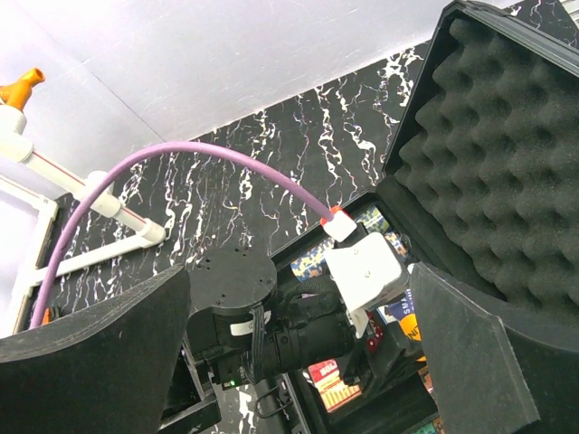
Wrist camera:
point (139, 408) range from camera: 10.3 centimeters
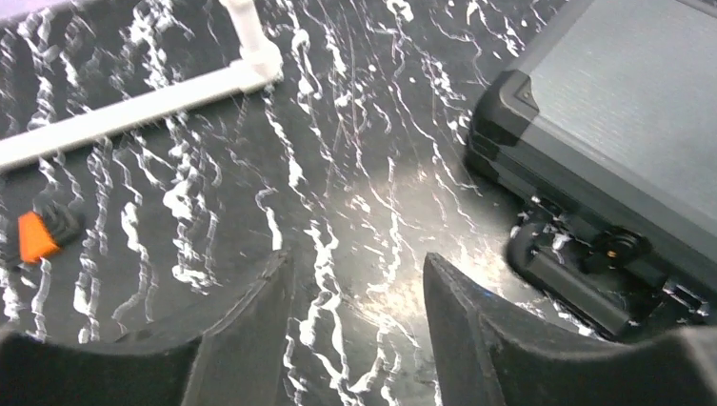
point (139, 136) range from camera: 46.6 centimeters
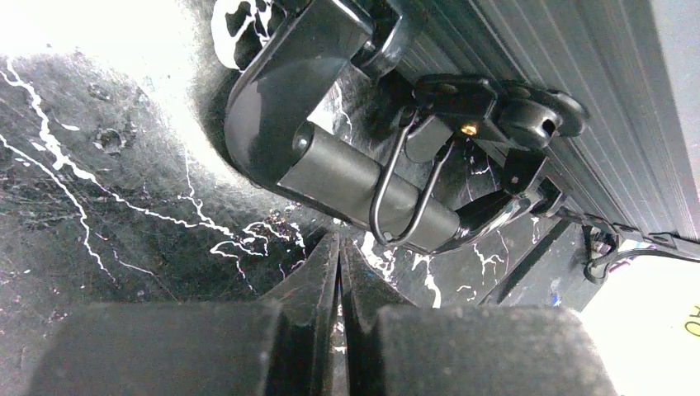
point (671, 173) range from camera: 10.9 centimeters
